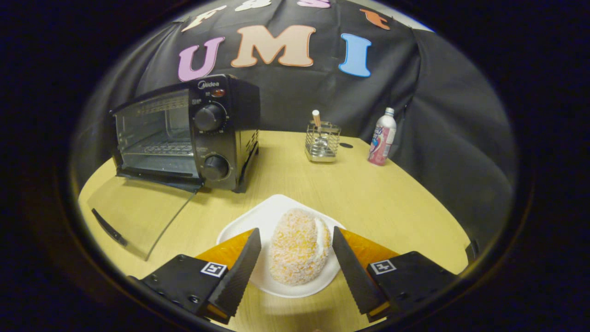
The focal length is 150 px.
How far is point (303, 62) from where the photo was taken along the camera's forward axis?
1.531 feet

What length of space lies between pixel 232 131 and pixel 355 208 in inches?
9.06

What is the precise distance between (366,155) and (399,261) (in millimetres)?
466

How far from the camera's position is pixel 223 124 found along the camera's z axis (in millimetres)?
159

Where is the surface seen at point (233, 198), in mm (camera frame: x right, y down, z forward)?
(-107, 51, 230)

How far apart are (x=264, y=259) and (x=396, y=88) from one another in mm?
880

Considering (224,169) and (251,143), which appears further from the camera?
(251,143)

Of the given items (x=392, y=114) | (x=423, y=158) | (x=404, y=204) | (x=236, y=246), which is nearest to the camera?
(x=236, y=246)

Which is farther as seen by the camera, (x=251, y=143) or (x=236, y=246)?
(x=251, y=143)

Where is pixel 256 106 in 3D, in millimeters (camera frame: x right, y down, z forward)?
(-93, -166, 295)

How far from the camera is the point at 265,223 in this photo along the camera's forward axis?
18.4 centimetres

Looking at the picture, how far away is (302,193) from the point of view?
26.6 cm

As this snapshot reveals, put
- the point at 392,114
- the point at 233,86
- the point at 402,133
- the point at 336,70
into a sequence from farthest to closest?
the point at 402,133
the point at 336,70
the point at 392,114
the point at 233,86

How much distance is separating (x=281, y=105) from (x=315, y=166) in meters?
0.392

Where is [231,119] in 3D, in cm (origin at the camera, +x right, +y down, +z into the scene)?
(-8.1, -7.2, 15.9)

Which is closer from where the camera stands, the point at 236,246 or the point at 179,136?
the point at 236,246

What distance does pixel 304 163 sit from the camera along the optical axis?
14.76 inches

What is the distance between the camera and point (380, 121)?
353 mm

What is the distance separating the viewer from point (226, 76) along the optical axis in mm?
127

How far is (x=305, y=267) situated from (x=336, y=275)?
4.9 centimetres

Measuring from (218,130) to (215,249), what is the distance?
151 millimetres

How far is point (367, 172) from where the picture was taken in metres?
0.360

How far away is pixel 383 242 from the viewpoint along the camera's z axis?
0.168 m
